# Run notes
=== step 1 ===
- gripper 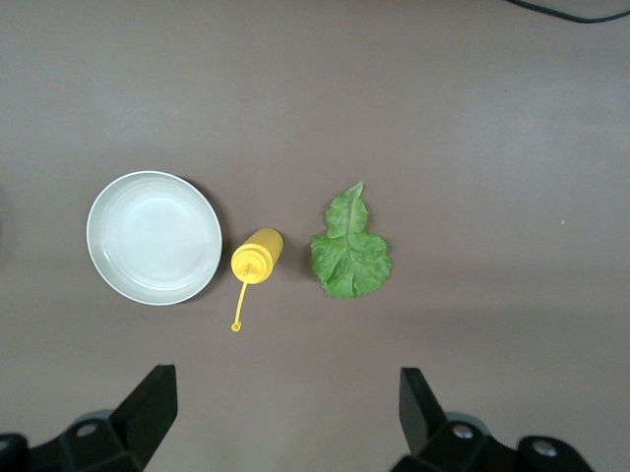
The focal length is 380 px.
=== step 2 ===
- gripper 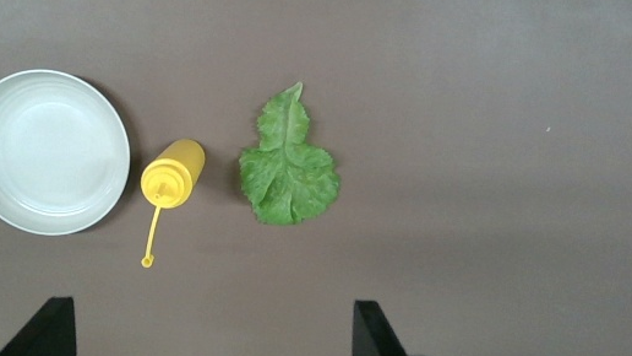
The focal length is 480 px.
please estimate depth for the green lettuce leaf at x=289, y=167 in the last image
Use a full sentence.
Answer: From where the picture was taken, the green lettuce leaf at x=289, y=167 in the last image is about 0.561 metres away.
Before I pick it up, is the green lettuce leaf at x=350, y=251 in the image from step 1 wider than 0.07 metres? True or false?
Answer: True.
